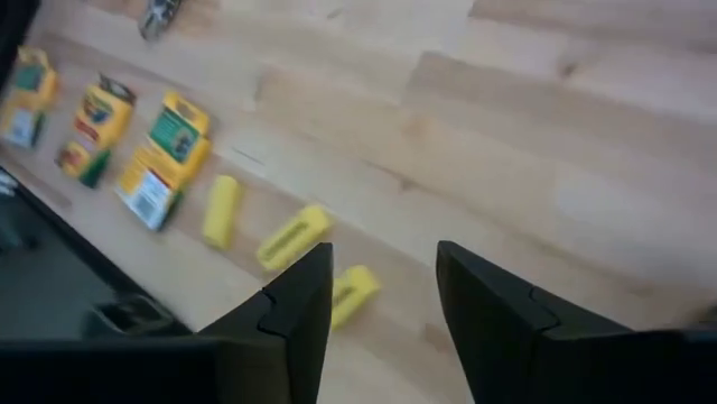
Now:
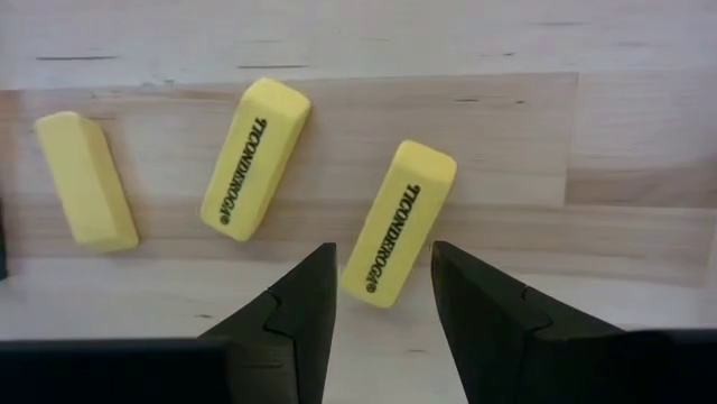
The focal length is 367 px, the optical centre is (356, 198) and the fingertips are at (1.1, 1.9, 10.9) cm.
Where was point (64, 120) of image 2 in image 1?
[229, 182]
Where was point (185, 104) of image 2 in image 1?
[278, 199]
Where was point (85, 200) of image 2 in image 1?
[216, 217]
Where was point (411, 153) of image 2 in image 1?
[354, 271]
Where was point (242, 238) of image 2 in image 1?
[269, 271]
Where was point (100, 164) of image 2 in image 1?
[231, 206]
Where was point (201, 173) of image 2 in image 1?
[265, 232]
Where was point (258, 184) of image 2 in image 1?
[290, 251]
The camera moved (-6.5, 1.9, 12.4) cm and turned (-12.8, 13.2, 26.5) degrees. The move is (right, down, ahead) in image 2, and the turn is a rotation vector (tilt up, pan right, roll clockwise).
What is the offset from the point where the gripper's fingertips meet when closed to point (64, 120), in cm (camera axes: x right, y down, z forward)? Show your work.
Match in image 1: (229, 182)
Lens distortion: small
With the camera's turn undone = (229, 182) rotated by (12.8, -13.2, -26.5) degrees = (111, 182)
Parallax in y = 182 - 120 = 62 px
Pixels from centre = 182 - 198 = -16 px
Depth = (focal length * move down - pixels from centre * move ahead) / parallax = (367 * 1.9 - (-16) * 12.4) / 62 = (697.3 - (-198.4)) / 62 = 895.7 / 62 = 14.4 cm
Right of the camera = (x - centre x) * depth / focal length = (64 - 356) * 14.4 / 367 = -11.5 cm
Down from the camera = (y - centre y) * depth / focal length = (120 - 198) * 14.4 / 367 = -3.1 cm
From the fingertips = (right, down, depth) - fingertips = (-11.5, -3.1, 14.4) - (1.1, 1.9, 10.9) = (-12.6, -5.0, 3.5) cm
Would the fingertips close on that exact spot? no
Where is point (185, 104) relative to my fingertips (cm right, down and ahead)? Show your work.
Match in image 1: (278, 199)
Lens distortion: small
With the camera's turn undone = (278, 199) rotated by (12.8, -13.2, -26.5) degrees = (174, 174)
Parallax in y = 174 - 104 = 70 px
Pixels from centre = 174 - 198 = -24 px
Depth = (focal length * move down - pixels from centre * move ahead) / parallax = (367 * 1.9 - (-24) * 12.4) / 70 = (697.3 - (-297.6)) / 70 = 994.9 / 70 = 14.2 cm
Right of the camera = (x - centre x) * depth / focal length = (185 - 356) * 14.2 / 367 = -6.6 cm
Down from the camera = (y - centre y) * depth / focal length = (104 - 198) * 14.2 / 367 = -3.6 cm
From the fingertips = (right, down, depth) - fingertips = (-6.6, -3.6, 14.2) - (1.1, 1.9, 10.9) = (-7.7, -5.5, 3.3) cm
Would the fingertips close on that exact spot? no
